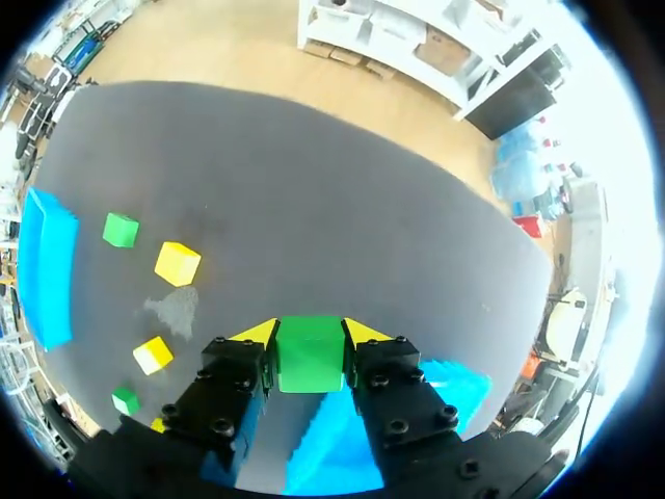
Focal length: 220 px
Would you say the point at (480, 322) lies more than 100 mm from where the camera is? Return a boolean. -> true
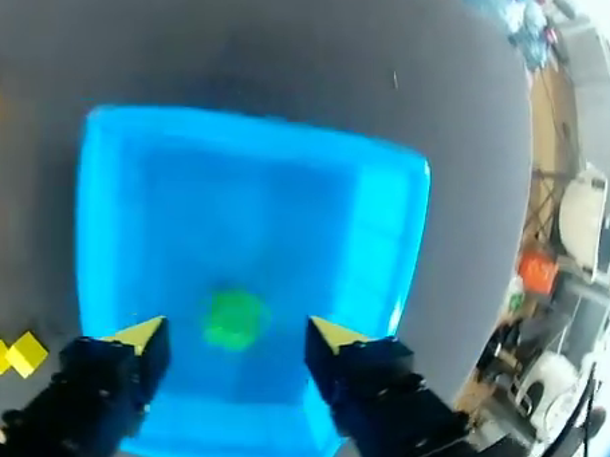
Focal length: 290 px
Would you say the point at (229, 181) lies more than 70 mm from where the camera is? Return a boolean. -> true
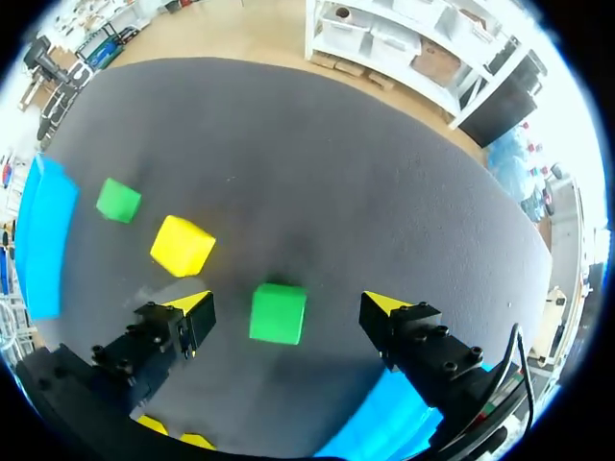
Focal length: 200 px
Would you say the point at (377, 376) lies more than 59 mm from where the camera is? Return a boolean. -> true
